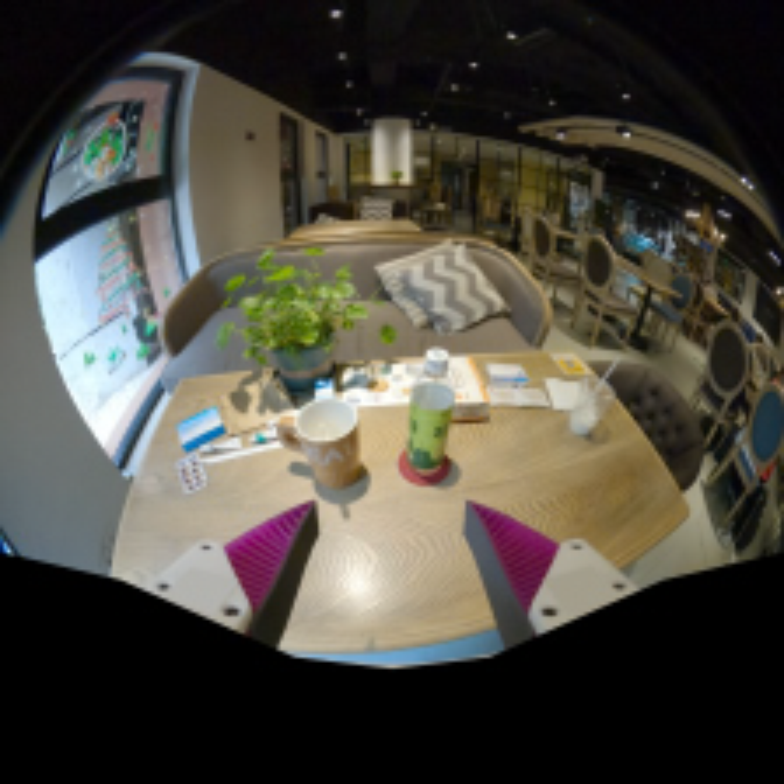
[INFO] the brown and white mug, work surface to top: 5.0 in
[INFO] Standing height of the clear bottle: 8.3 in
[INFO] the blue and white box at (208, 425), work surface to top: 1.1 in
